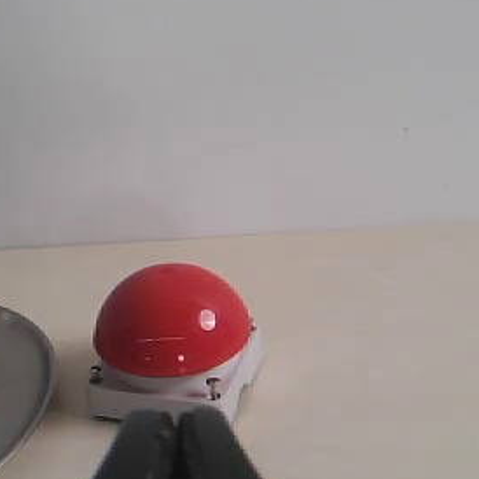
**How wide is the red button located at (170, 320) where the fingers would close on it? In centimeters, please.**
8.7 cm.

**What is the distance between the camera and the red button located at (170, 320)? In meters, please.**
0.465 m.

